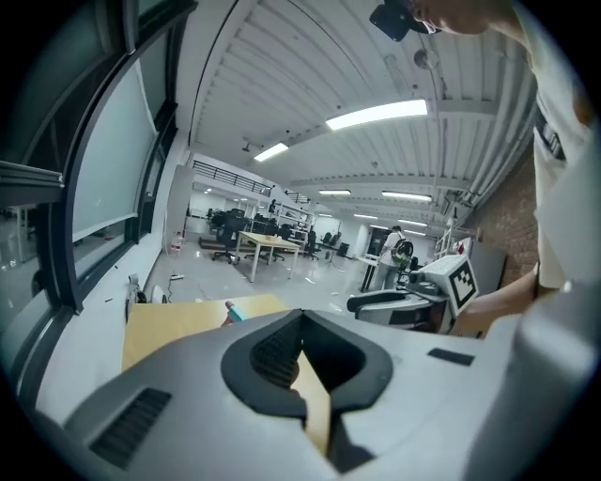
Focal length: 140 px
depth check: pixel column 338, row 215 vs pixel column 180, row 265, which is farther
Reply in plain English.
Looks like pixel column 338, row 215.
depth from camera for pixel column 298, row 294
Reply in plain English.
Roughly 236 centimetres from the viewpoint.
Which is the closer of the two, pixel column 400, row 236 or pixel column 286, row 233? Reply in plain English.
It looks like pixel column 400, row 236 is nearer.
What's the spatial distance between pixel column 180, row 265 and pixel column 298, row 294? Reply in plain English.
About 212 centimetres, straight-line.
